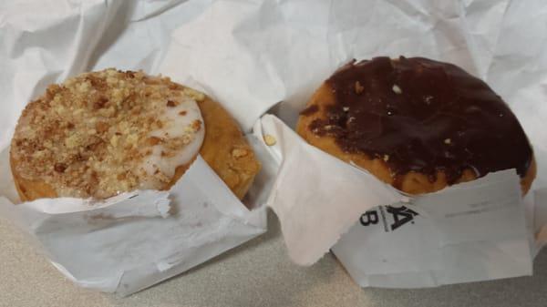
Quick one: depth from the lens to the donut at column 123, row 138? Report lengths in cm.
30.8 cm
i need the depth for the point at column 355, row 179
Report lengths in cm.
28.3 cm
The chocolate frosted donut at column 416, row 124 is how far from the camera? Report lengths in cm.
31.4 cm
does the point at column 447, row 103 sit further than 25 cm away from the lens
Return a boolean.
true
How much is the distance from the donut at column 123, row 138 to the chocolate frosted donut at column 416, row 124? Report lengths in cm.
11.1 cm
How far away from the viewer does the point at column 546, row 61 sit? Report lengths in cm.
34.7 cm
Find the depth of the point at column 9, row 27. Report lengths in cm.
35.0 cm
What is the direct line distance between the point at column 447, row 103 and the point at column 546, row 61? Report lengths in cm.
5.7 cm
